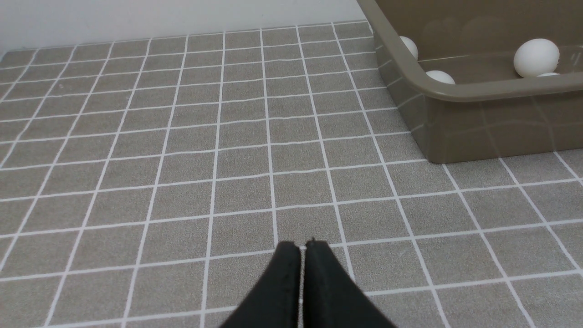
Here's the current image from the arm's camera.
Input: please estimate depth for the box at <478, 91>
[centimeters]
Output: about 25.9 cm
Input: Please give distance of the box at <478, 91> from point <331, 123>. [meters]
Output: about 0.153 m
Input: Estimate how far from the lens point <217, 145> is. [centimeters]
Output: about 37.1 cm
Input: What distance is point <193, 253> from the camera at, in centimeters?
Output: about 28.3 cm
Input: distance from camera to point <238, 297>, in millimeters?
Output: about 257 mm
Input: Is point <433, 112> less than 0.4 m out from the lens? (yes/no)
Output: yes
